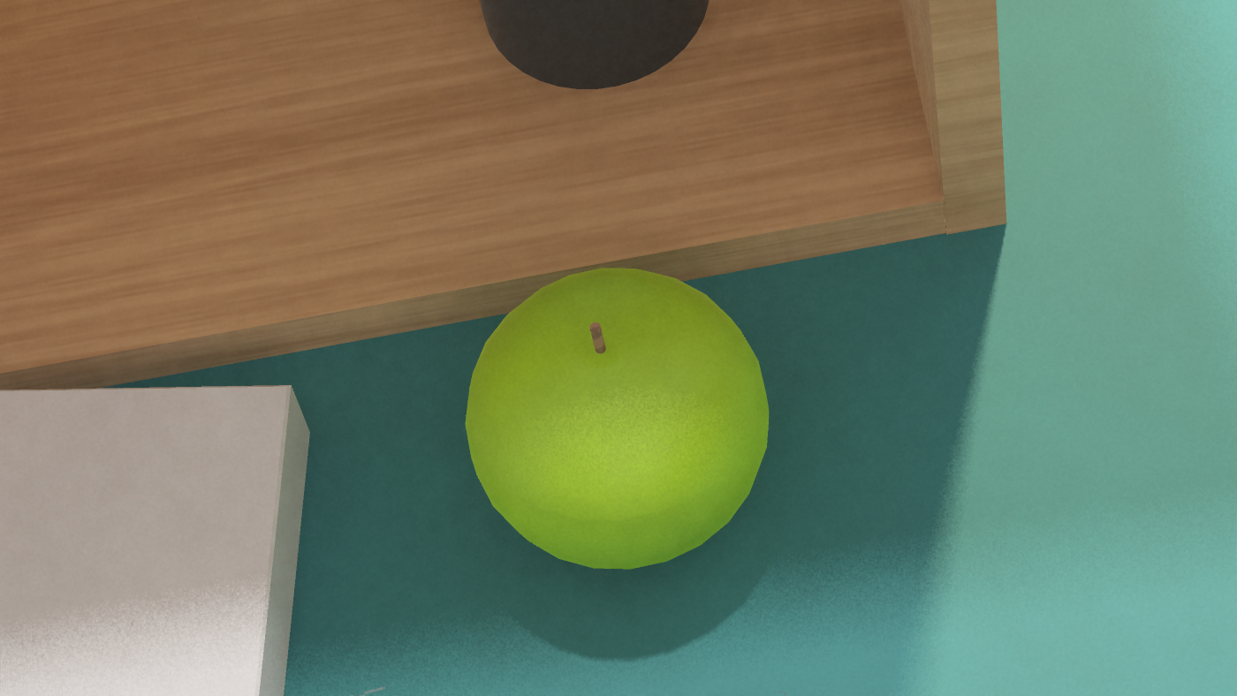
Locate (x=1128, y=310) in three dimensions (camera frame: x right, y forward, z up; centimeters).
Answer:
(12.7, 90.1, 0.9)

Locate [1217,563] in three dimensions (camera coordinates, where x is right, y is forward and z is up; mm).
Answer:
(142, 863, -51)

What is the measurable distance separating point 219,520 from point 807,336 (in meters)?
0.15

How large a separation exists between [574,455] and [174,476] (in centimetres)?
10.9

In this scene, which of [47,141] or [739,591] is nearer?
[739,591]

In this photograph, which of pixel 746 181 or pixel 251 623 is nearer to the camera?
pixel 251 623

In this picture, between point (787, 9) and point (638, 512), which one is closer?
point (638, 512)

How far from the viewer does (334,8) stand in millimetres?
956

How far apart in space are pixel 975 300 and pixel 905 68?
64 millimetres

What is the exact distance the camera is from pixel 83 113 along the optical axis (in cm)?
94.9

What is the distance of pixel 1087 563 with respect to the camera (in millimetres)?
868

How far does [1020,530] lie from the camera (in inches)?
34.41

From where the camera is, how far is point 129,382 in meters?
0.92

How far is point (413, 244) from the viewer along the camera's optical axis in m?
0.92

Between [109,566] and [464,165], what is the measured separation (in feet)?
0.46

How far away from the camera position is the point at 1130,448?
88.1cm

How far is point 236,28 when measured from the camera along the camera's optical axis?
0.96 metres

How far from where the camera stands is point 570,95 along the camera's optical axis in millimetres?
933

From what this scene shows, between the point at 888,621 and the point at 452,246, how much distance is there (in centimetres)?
14.8

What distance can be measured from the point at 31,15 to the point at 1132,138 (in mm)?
292

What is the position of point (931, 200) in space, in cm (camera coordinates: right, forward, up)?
(7.8, 90.5, 3.7)
